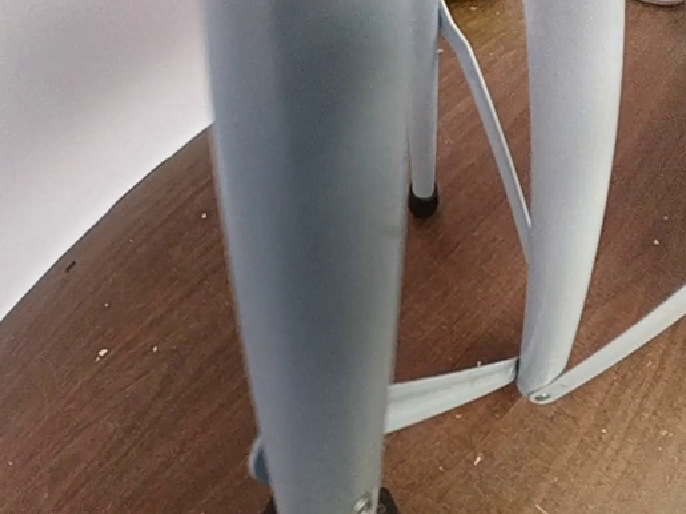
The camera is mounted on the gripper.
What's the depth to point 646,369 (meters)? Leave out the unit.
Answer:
0.180
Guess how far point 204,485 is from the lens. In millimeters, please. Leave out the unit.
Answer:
214
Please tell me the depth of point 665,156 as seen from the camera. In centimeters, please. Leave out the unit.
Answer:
25.1
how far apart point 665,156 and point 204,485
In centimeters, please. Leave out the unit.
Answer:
35.7
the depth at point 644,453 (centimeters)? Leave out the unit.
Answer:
15.7
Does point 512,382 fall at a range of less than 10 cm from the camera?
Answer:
No
